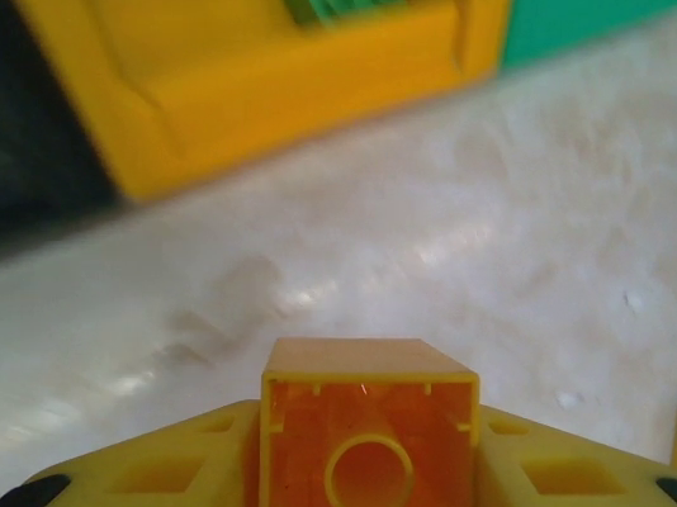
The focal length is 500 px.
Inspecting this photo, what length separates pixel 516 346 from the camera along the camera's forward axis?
186 millimetres

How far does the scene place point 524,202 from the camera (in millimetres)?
194

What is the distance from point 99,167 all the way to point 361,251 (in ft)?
0.29

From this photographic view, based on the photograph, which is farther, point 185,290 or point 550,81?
point 550,81

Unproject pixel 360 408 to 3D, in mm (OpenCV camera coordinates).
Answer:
(4, 28, 89)

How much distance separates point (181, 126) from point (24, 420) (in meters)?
0.10

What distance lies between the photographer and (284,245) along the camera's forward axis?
0.17 meters

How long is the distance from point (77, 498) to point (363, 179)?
137 millimetres

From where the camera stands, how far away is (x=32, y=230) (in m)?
0.12

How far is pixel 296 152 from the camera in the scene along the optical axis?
0.17 metres

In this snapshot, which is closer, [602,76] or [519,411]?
[519,411]

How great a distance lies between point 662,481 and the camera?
0.204 ft

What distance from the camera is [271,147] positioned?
142 mm

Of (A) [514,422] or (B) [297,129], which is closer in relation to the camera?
(A) [514,422]

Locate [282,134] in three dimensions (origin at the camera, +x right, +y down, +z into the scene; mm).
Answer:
(-16, -33, 141)

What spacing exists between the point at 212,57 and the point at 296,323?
0.09 metres

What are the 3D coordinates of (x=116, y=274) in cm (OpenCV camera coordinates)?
(-6.9, 0.6, 15.8)

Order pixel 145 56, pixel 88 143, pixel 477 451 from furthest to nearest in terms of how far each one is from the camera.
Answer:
pixel 145 56 → pixel 88 143 → pixel 477 451

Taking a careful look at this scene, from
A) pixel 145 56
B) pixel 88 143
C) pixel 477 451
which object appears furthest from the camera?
pixel 145 56

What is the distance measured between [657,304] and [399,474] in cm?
17.2

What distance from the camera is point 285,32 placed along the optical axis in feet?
0.57

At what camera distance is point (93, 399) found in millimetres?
152

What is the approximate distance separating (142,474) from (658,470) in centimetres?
7.1
